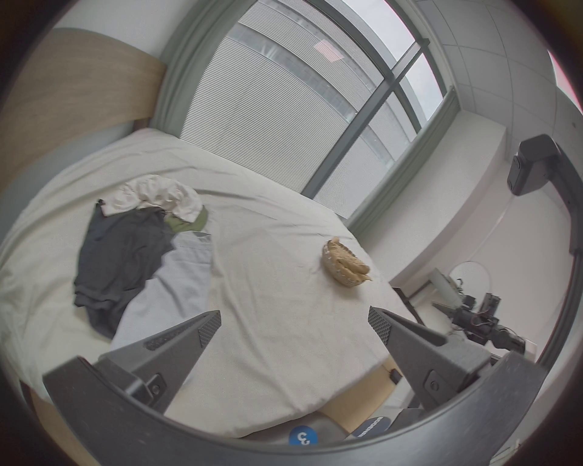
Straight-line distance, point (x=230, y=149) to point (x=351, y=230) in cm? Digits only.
173.2
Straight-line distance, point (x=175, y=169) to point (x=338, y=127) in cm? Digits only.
148.1
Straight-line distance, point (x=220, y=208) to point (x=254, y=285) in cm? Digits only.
36.4
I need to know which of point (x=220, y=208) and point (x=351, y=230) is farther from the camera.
point (x=351, y=230)
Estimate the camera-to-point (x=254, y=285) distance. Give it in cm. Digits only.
44.9
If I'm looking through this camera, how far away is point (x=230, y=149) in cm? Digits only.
119.2
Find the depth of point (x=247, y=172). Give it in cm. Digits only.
114.8
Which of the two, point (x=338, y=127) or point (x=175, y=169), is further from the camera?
point (x=338, y=127)
